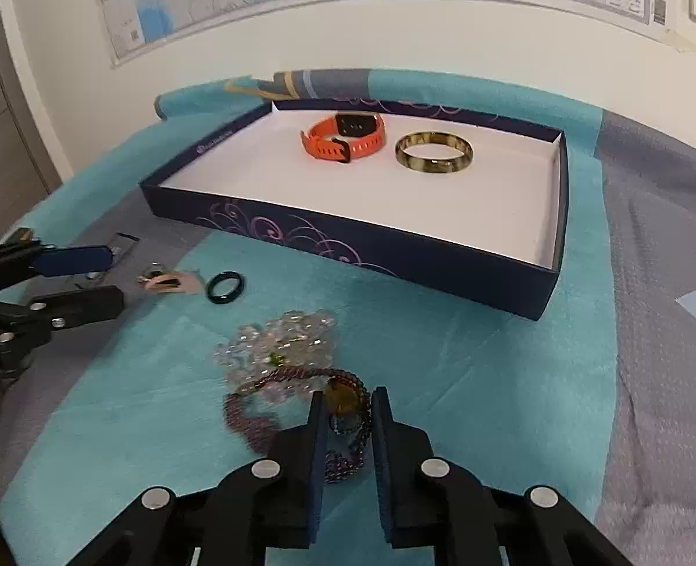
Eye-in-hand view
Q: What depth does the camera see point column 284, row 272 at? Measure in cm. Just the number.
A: 19.5
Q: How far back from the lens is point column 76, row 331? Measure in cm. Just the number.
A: 18.5
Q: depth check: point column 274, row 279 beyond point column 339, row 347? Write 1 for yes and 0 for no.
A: 1
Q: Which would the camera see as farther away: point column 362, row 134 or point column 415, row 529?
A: point column 362, row 134
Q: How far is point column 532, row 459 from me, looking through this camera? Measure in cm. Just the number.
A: 10.7
